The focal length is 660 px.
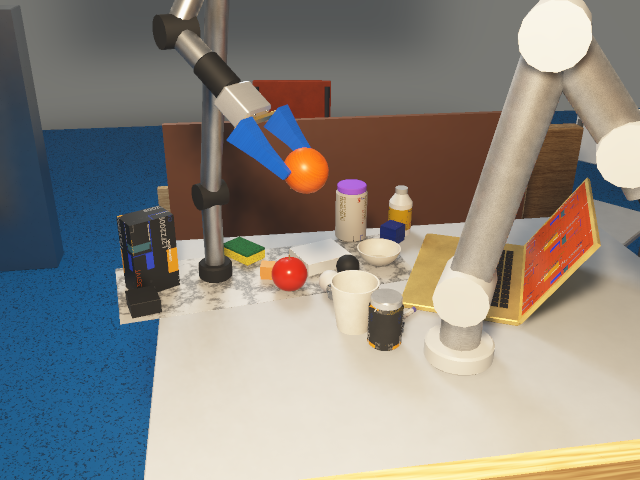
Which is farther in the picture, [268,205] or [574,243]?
[268,205]

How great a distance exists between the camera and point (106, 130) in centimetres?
566.1

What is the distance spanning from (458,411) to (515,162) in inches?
15.63

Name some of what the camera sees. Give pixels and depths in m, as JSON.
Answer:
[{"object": "bowl", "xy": [378, 250], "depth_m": 1.533}, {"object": "bottle", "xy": [401, 207], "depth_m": 1.595}]

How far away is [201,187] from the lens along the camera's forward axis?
1326 mm

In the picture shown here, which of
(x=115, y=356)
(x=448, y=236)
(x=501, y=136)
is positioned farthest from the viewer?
(x=115, y=356)

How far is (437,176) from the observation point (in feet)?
6.668

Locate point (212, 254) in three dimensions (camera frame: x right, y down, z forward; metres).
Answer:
(-0.226, 0.030, 1.394)

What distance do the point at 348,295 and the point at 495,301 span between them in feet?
1.089

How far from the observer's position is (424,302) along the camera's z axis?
1323mm

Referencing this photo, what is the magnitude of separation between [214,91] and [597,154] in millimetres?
584

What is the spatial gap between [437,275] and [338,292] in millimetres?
317

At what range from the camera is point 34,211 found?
3.263 meters

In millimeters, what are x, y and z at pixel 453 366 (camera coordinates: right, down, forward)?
(226, 214, 1120)

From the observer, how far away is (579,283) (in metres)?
1.423

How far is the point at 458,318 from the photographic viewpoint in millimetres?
1092

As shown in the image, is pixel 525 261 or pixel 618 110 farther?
pixel 525 261

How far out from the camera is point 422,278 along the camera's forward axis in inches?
55.60
